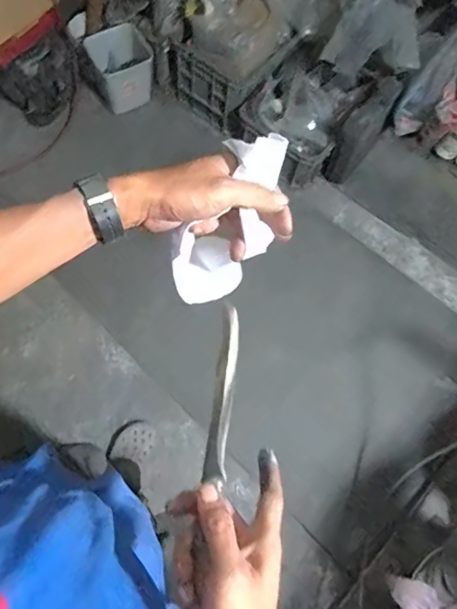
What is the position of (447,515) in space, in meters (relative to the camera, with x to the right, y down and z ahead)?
(0.571, 0.546, 1.261)

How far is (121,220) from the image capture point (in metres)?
0.366

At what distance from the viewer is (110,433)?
1.248 m

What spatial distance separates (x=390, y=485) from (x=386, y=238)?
76.6 cm

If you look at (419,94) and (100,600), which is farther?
(419,94)

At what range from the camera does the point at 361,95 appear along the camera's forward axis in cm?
148.9

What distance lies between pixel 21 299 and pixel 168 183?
1.123 meters

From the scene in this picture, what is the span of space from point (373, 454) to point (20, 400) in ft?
3.390

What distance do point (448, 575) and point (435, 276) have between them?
0.853 metres

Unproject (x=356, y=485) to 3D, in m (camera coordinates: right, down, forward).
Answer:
(0.345, 0.488, 1.287)

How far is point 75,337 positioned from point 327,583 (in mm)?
951

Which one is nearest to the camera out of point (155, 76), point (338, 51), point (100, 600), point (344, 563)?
point (100, 600)

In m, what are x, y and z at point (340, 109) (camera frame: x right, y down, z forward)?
(0.399, -0.701, 1.519)

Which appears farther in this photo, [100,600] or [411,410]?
[411,410]

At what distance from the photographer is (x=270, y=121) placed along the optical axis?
1431 millimetres

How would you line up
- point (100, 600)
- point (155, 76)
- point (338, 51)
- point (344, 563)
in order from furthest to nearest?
point (155, 76) → point (338, 51) → point (344, 563) → point (100, 600)

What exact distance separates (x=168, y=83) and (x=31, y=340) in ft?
3.368

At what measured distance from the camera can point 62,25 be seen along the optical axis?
1.382m

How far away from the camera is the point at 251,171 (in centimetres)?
37.5

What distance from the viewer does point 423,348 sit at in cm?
138.4

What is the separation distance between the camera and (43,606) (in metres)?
0.276

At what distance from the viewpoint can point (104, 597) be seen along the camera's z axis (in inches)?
13.03
